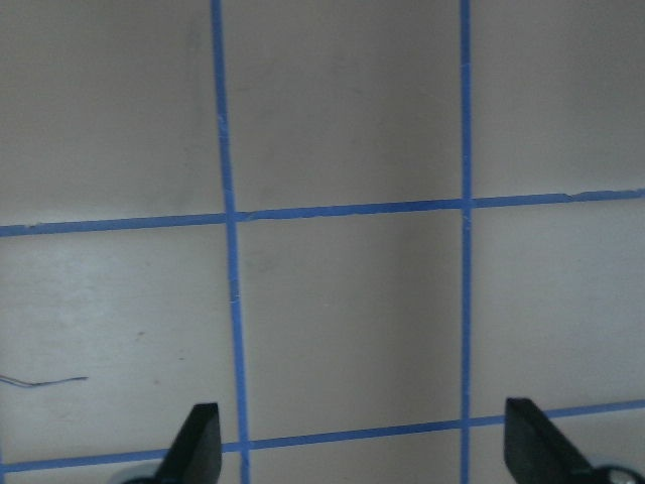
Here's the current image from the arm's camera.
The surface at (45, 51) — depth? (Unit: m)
0.423
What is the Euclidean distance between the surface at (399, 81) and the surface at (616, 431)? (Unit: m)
0.460
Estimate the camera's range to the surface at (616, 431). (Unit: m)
0.531
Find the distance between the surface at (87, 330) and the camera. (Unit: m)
0.459
